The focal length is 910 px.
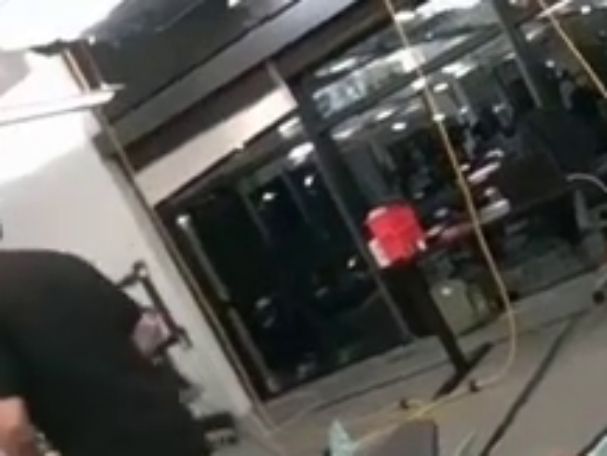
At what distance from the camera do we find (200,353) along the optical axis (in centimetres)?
575.9

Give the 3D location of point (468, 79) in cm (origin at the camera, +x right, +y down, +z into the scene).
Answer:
(89.7, -79.5, 488.8)

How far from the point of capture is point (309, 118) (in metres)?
5.363

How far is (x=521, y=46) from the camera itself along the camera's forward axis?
4721 millimetres

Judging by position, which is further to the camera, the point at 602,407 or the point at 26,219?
the point at 26,219

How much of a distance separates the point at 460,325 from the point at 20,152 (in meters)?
2.684

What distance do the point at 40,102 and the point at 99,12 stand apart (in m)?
0.807

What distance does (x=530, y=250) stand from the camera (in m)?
4.757

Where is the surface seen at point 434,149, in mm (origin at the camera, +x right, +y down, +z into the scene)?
(737, -430, 5018)

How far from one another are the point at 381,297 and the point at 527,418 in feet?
5.647

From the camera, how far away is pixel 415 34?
4987 millimetres

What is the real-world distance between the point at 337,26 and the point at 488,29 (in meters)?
0.866

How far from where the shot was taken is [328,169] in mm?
5363

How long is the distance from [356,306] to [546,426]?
2.072 m

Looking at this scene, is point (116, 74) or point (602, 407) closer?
point (602, 407)

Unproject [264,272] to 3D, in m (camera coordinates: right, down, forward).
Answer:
(-0.219, 0.282, 5.678)

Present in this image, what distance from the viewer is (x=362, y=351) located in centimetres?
543.4

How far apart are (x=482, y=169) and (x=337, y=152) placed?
0.900 meters

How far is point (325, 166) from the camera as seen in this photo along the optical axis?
17.619 feet

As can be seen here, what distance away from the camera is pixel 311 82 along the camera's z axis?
209.04 inches
